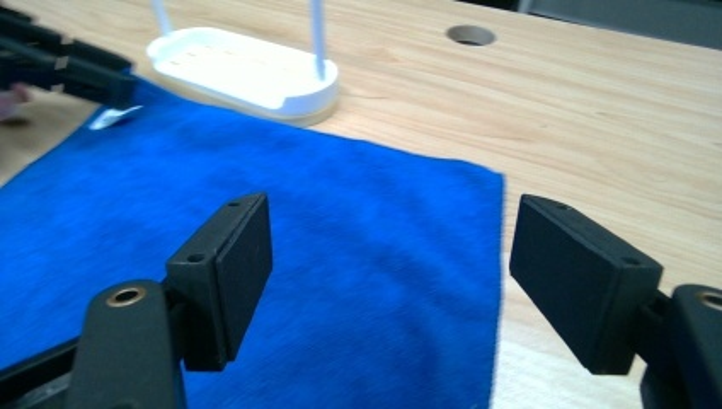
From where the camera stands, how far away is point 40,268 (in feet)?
0.610

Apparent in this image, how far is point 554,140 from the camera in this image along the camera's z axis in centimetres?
26.3

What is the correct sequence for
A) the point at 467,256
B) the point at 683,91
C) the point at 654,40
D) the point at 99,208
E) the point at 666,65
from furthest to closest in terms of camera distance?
1. the point at 654,40
2. the point at 666,65
3. the point at 683,91
4. the point at 99,208
5. the point at 467,256

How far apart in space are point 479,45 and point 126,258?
35.0 cm

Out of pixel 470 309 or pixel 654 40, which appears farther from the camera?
pixel 654 40

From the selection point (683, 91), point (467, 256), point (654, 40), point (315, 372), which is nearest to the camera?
point (315, 372)

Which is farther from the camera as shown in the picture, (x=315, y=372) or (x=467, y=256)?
(x=467, y=256)

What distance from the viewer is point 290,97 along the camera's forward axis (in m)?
0.253

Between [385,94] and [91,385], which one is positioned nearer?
[91,385]

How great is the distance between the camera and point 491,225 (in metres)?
0.204

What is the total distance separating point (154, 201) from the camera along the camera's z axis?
21.5 cm

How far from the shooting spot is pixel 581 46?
364mm

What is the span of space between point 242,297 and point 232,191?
0.149 meters

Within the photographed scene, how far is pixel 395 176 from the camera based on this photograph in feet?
0.751

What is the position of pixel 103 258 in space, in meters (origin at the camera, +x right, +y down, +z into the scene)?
(-0.133, 0.028, 0.190)

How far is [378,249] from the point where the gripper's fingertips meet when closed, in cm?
8.3

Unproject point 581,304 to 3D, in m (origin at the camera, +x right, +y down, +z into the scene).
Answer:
(0.046, 0.021, 0.077)

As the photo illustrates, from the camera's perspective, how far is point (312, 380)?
15.0 centimetres

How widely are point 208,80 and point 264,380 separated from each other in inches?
9.05

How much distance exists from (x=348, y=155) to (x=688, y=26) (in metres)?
1.577

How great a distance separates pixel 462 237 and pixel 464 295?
0.035m

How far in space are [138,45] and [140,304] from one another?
1.278 ft

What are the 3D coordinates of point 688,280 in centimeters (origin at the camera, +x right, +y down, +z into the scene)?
(16.8, 3.9, 18.8)

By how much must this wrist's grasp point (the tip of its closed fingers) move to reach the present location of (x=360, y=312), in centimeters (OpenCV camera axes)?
(-0.9, 4.3, 5.8)

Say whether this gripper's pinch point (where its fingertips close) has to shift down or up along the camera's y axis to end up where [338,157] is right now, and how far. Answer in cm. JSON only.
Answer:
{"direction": "up", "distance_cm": 3.7}

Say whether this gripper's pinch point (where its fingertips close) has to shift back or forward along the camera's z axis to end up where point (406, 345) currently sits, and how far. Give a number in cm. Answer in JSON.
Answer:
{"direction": "forward", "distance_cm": 4.8}

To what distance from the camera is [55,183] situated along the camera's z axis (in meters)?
0.227
